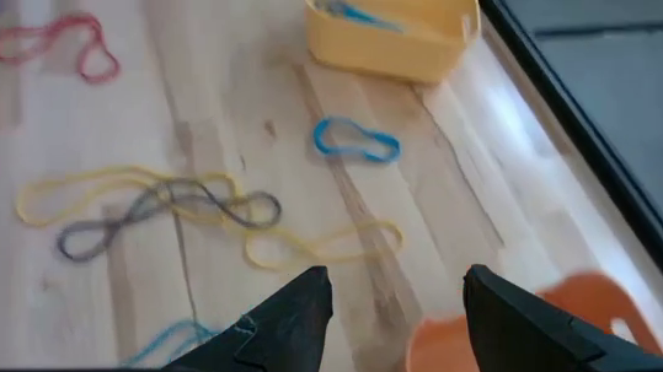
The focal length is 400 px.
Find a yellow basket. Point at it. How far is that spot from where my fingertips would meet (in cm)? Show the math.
Where the fingertips would meet: at (405, 285), depth ≈ 10.9 cm
Yellow basket: at (412, 54), depth ≈ 34.6 cm
Forward = object depth − fingertip depth = 34.6 − 10.9 = 23.7 cm
Right of the fingertips ≈ 3.0 cm
Down from the fingertips ≈ -16.0 cm
Distance = √(forward² + right² + down²) = √(23.7² + 3.0² + (-16.0)²) = 28.8 cm
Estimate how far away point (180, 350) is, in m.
0.240
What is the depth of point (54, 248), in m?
0.253
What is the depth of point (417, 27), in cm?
41.4
